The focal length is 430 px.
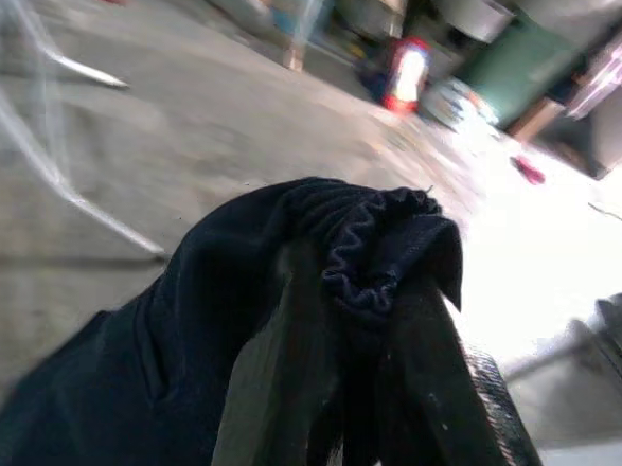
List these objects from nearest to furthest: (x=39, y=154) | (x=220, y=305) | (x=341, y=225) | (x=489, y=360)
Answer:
1. (x=489, y=360)
2. (x=341, y=225)
3. (x=220, y=305)
4. (x=39, y=154)

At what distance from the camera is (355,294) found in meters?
0.068

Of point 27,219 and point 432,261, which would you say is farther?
point 27,219

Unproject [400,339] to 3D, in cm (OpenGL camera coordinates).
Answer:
(1.3, -1.5, -6.2)

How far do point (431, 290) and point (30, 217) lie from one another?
970mm

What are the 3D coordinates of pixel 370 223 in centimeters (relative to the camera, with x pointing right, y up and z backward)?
(1.1, 0.2, -7.7)

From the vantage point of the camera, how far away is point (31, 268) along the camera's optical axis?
81.2 centimetres

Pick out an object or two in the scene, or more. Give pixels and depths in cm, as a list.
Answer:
- gathered elastic hem (375,253): 7.6 cm

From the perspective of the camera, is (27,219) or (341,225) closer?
(341,225)

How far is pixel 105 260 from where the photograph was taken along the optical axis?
0.861 meters

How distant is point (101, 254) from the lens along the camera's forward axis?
86.4 cm

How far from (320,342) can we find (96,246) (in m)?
0.917

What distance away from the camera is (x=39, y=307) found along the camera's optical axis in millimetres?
788

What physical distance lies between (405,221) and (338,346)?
1.21 inches

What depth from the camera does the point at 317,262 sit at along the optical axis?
0.075 metres

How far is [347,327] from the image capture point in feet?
0.219

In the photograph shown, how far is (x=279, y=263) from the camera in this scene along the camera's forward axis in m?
0.079

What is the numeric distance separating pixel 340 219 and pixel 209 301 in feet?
0.132
